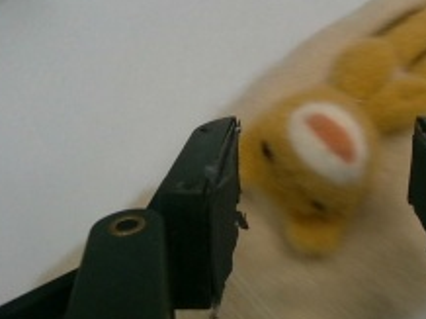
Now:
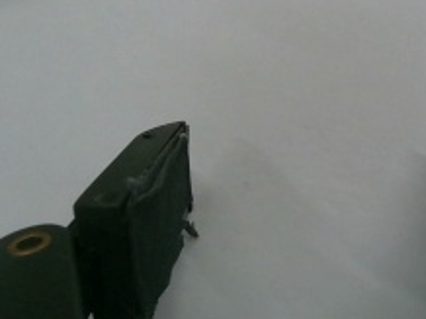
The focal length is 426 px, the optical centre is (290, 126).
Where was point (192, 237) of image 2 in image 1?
moved
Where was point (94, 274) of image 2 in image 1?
on the gripper
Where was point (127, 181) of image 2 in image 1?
on the gripper
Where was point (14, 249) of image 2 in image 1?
on the gripper
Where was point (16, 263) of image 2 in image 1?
on the gripper
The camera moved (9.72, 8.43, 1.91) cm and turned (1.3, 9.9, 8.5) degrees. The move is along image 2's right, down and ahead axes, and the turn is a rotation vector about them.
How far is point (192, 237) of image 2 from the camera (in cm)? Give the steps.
In image 1: it moved, so can't triangulate
Depth by eye ≈ 10.0 cm
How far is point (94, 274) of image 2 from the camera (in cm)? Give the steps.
In image 1: it moves with the camera, so can't triangulate
Depth by eye ≈ 6.3 cm
